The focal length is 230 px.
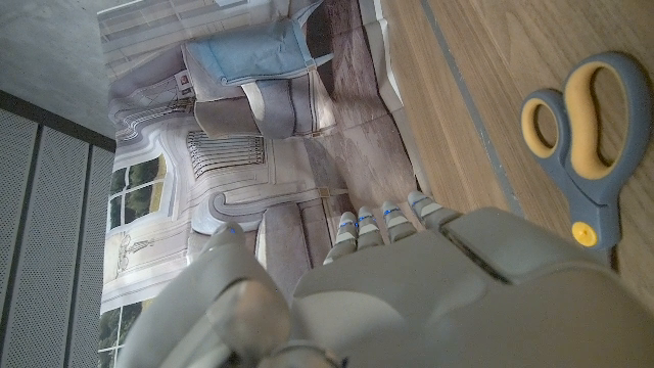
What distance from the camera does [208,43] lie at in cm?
65.9

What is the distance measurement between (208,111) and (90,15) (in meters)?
0.601

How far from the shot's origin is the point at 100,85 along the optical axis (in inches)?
40.31

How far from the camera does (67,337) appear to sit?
98.6 centimetres

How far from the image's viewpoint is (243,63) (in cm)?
63.5

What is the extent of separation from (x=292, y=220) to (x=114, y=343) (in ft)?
1.507

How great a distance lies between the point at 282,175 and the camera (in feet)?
1.748

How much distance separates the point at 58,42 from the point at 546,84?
1425 mm

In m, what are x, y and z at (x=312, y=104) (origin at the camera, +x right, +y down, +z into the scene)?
(-0.044, -0.229, 0.624)

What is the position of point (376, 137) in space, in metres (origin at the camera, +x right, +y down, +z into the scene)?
(0.125, -0.137, 0.584)

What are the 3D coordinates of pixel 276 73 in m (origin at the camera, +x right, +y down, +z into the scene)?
(-0.146, -0.317, 0.639)

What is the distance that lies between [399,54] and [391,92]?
3.87 inches

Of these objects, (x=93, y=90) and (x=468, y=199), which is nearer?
(x=468, y=199)

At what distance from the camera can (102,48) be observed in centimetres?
76.1

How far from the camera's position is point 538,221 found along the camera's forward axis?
0.221 meters

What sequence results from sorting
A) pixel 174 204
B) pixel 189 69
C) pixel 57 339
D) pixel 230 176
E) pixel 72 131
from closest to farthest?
pixel 230 176 → pixel 174 204 → pixel 189 69 → pixel 57 339 → pixel 72 131

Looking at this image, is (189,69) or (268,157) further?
(189,69)

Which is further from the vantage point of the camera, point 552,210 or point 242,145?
point 242,145

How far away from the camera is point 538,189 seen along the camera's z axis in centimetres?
21.2

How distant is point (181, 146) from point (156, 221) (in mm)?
181

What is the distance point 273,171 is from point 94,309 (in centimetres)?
119.5

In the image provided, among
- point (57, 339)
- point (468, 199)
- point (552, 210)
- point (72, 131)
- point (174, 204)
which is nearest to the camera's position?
point (552, 210)

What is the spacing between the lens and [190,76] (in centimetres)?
69.1
